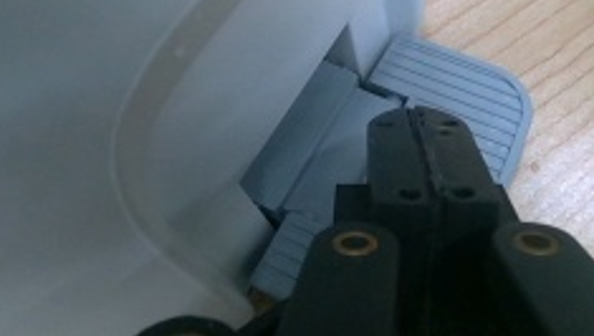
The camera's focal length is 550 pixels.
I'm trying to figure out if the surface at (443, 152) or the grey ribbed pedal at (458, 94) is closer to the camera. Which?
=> The surface at (443, 152).
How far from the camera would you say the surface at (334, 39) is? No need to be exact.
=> Approximately 116 millimetres.
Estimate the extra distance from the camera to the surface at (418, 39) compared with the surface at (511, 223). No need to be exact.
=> Approximately 60 millimetres.
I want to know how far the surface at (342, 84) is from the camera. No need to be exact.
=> Approximately 125 millimetres.
